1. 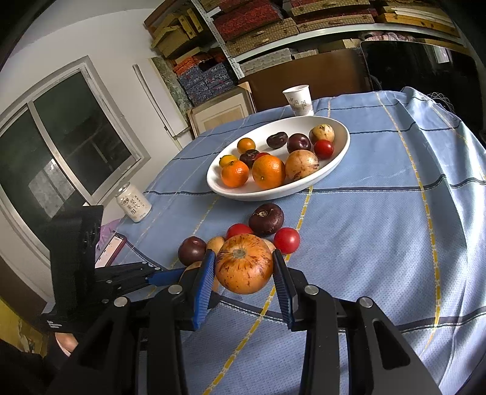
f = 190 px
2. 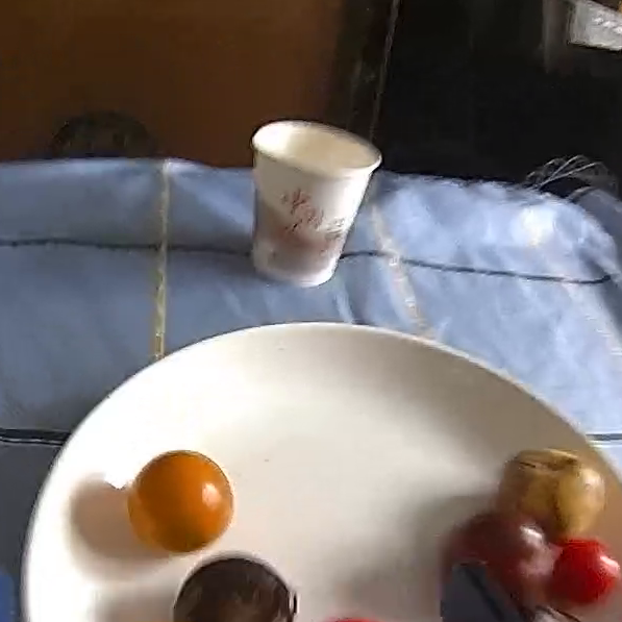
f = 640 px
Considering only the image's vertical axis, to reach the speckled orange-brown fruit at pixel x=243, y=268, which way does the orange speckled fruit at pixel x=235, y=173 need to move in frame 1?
down

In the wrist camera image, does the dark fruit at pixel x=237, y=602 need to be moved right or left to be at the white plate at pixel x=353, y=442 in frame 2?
right

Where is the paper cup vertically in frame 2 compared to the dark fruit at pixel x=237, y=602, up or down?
up

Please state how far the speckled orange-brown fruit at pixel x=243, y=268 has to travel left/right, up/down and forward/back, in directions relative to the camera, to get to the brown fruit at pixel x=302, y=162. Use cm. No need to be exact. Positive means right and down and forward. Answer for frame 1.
[7, -9, 10]

